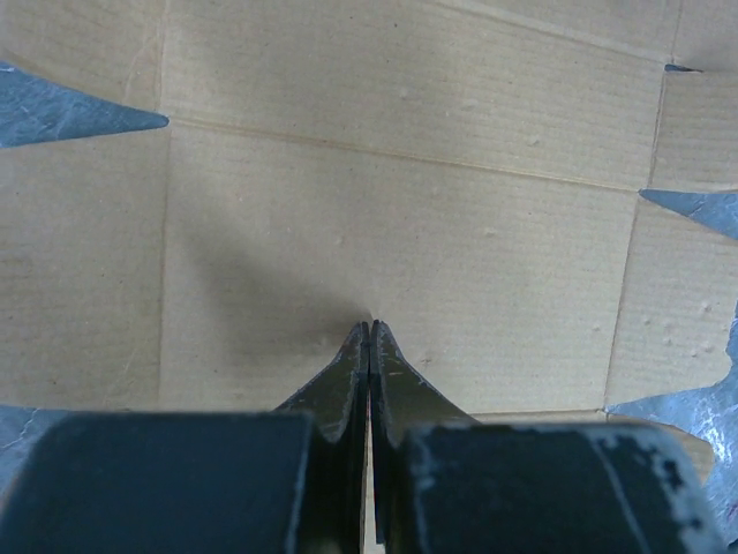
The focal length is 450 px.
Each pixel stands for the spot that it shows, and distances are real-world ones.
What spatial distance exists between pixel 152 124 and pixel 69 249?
43mm

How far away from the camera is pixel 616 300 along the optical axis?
18.2 centimetres

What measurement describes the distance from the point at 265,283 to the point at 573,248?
0.380ft

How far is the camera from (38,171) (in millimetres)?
121

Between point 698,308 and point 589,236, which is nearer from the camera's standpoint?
point 589,236

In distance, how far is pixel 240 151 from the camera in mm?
136

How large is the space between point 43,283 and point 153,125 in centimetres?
5.4

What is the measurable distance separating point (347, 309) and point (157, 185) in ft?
0.228

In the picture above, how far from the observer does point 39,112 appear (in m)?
0.122

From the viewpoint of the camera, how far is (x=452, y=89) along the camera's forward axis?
15.2 centimetres

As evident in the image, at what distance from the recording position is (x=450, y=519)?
0.097ft

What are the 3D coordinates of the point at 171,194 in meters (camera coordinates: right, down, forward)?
(-0.060, -0.025, 0.132)

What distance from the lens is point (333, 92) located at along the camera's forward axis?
141 mm

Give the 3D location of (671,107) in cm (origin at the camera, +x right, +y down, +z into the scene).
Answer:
(11.8, -6.8, 17.8)

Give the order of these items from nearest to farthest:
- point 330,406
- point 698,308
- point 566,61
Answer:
point 330,406
point 566,61
point 698,308

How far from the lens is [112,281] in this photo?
0.131 meters

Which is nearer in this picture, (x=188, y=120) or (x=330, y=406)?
(x=330, y=406)
